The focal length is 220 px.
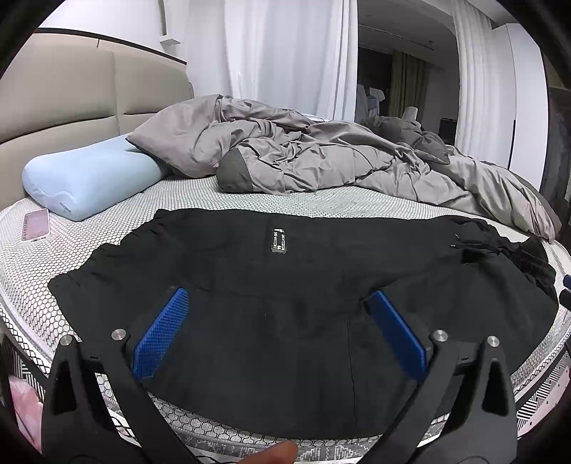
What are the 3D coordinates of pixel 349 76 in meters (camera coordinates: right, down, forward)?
(0.634, -1.336, 1.567)

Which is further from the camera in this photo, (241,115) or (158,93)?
(158,93)

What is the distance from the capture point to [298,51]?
1.560m

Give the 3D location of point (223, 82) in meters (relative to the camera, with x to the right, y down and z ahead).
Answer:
(-0.509, -1.322, 1.689)

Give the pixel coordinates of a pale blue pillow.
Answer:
(89, 178)

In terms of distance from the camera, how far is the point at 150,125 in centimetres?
65.3

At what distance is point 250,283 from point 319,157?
0.594m

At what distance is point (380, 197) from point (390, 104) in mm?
3741

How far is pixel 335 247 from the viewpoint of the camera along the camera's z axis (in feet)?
1.230

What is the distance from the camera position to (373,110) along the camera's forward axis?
336.9 cm

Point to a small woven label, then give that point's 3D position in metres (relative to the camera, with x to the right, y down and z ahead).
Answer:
(279, 240), at (0.001, 0.026, 0.389)

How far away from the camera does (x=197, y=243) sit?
14.15 inches

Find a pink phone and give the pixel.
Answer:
(35, 225)

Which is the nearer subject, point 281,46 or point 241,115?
point 241,115

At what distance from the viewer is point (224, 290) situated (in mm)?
263

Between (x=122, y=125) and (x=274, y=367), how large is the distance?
55.55 inches

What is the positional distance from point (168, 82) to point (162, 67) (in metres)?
0.146

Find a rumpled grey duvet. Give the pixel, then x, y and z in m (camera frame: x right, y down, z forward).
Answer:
(321, 157), at (0.150, -0.243, 0.747)

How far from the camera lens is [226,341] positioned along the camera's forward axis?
190 mm

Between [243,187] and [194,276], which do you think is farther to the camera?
[243,187]

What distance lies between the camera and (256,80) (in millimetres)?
1709
